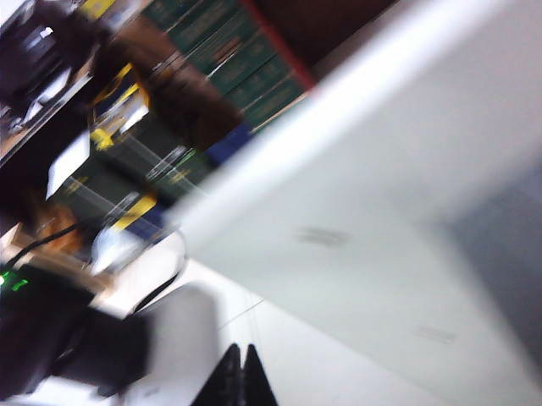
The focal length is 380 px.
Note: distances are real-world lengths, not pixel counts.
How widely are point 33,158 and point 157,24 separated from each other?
0.69 meters

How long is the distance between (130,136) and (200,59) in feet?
0.89

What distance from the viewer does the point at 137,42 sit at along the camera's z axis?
101.7 cm

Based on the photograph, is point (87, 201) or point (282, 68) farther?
point (87, 201)

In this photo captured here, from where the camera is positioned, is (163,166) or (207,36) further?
(163,166)

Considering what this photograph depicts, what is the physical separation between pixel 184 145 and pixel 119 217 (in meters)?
0.28

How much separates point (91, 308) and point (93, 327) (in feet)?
0.05

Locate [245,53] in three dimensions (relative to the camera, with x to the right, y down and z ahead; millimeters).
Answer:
(-63, -305, 795)

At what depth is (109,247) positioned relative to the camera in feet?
3.27

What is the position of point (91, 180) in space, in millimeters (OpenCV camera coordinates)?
(-464, -54, 975)

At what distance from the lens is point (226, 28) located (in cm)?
76.9

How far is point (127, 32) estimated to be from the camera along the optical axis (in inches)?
39.31

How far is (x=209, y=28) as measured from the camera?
0.77 metres

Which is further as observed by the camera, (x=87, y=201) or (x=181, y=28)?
(x=87, y=201)

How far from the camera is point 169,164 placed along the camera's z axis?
1.00m

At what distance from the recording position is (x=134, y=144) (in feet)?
3.13

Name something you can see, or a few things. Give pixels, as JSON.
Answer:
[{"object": "white panel", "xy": [381, 221]}]

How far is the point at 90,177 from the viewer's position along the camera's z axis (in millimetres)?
968
